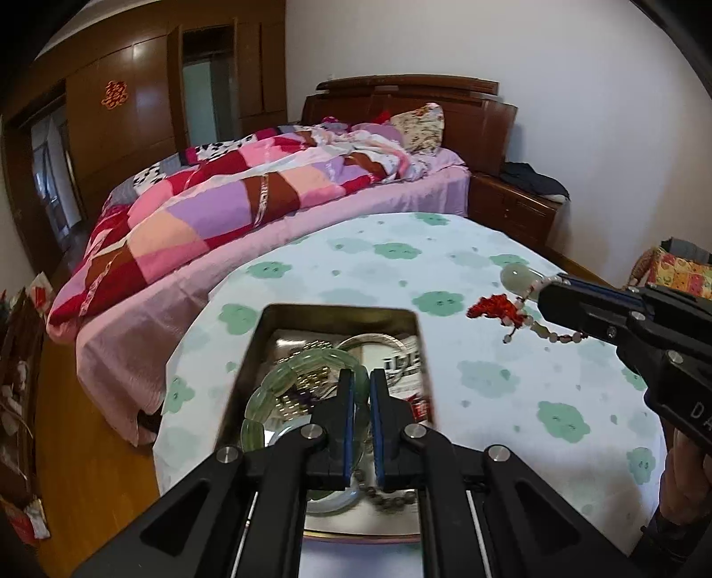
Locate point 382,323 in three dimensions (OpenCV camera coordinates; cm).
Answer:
(2.3, 1.7, 27.2)

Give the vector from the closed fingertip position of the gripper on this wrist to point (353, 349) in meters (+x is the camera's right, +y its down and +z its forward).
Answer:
(-0.006, 0.009, 0.146)

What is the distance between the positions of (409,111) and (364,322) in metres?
1.859

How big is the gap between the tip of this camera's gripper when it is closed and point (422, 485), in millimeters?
70

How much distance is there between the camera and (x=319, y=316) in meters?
0.271

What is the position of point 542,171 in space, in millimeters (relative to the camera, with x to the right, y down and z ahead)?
(1143, -839, 1269)

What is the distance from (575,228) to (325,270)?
1.730 m

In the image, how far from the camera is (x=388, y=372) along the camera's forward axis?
10.07 inches

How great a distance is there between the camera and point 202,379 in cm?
23.4

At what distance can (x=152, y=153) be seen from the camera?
1931 mm

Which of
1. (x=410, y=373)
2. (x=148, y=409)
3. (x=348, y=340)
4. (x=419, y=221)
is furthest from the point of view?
(x=148, y=409)

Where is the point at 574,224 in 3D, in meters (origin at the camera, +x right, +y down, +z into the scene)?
(1.351, -0.516, 1.264)

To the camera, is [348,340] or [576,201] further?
[576,201]

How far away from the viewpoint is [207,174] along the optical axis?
0.851m

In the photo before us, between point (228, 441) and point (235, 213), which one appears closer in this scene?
point (228, 441)

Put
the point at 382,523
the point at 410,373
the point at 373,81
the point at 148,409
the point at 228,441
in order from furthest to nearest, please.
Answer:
1. the point at 373,81
2. the point at 148,409
3. the point at 410,373
4. the point at 228,441
5. the point at 382,523

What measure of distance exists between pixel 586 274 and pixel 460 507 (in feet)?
6.443

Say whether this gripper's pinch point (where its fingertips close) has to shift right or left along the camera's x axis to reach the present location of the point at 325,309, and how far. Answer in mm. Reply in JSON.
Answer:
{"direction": "left", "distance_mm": 32}

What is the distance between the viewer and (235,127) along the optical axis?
241.7cm

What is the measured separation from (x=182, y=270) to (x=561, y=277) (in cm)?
79.9

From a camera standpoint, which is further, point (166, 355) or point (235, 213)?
point (235, 213)

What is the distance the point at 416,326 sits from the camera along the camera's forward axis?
0.258 m

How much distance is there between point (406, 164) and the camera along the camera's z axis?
3.713 ft

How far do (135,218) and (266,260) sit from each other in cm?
75.6

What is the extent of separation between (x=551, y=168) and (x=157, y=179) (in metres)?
2.345

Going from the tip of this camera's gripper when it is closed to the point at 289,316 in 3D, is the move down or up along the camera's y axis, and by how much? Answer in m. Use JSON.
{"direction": "up", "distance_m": 0.025}

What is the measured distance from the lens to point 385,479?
6.6 centimetres
